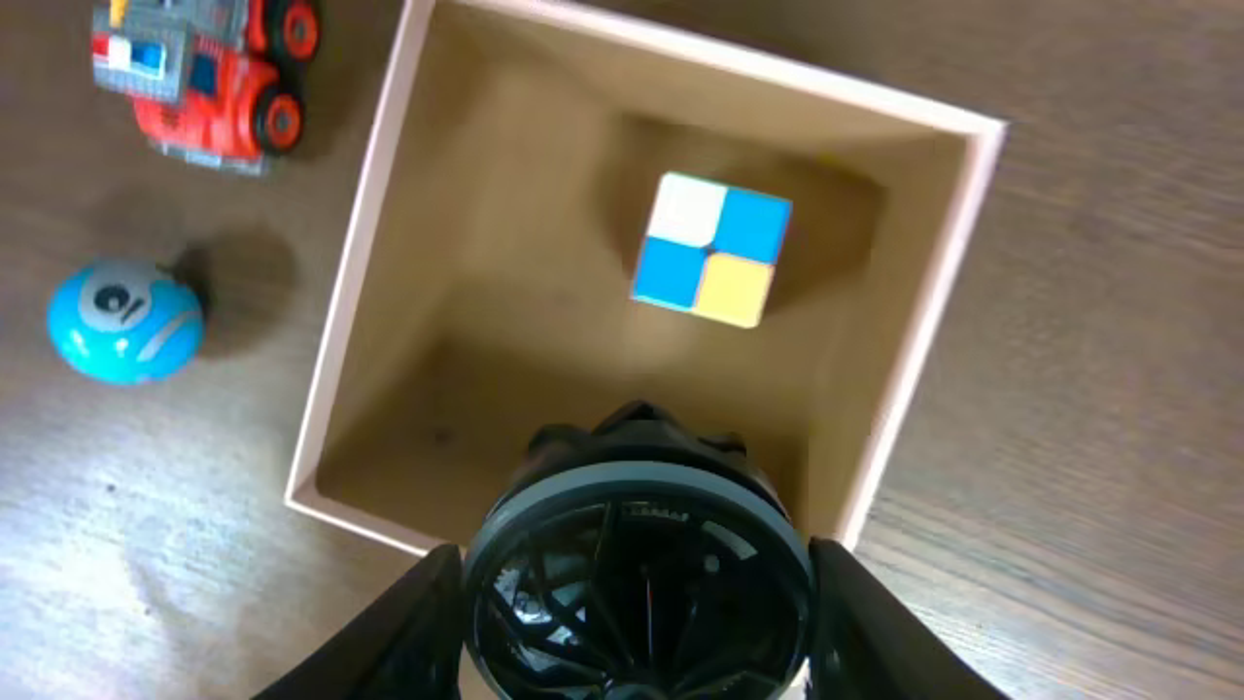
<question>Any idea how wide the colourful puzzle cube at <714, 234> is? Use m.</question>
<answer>About 0.050m.</answer>
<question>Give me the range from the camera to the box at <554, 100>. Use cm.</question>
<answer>About 29.6cm.</answer>
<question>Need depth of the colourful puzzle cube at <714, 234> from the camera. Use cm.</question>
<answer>About 24.3cm.</answer>
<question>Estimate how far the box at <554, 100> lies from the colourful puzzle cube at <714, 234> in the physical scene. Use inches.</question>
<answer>About 4.4in.</answer>
